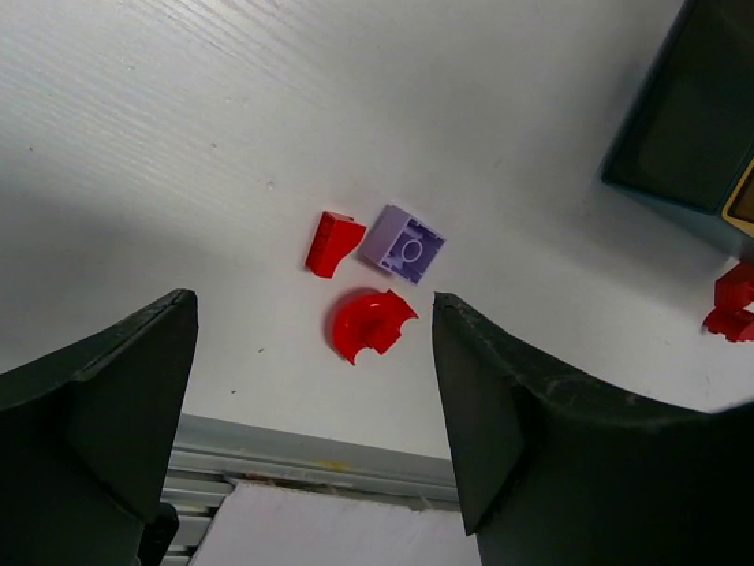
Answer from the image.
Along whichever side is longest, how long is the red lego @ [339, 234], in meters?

0.034 m.

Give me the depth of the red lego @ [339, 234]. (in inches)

Approximately 10.9 in.

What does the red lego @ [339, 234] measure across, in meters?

My estimate is 0.020 m.

